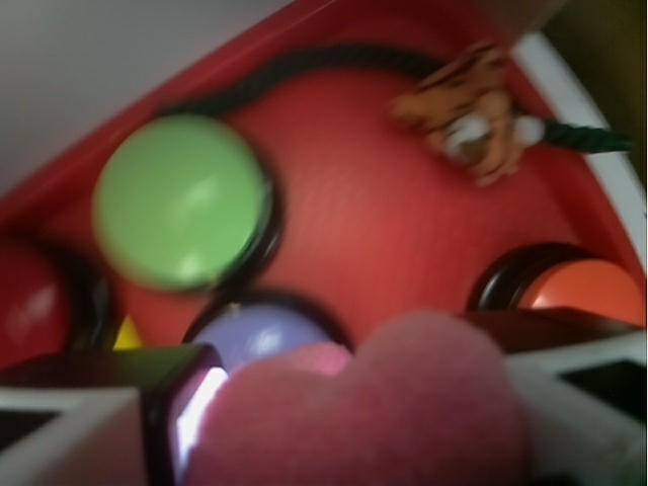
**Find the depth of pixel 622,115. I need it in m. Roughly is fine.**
Around 0.17 m.

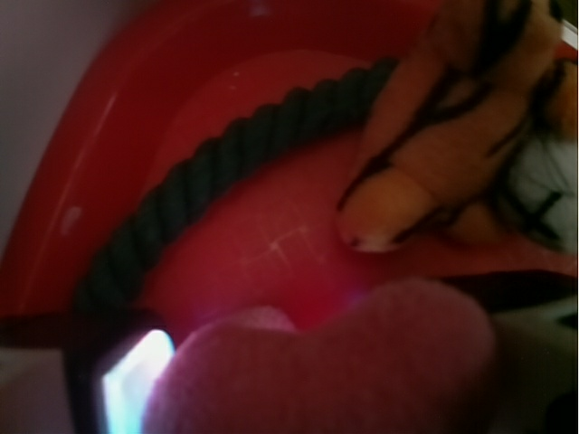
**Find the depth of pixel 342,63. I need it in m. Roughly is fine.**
Around 0.07 m.

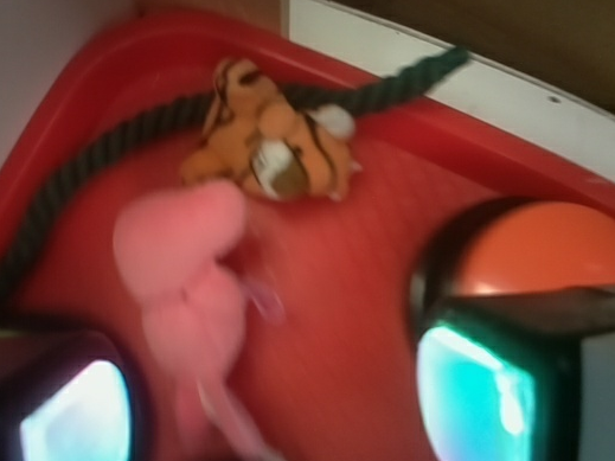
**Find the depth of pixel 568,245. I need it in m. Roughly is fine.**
Around 0.13 m.

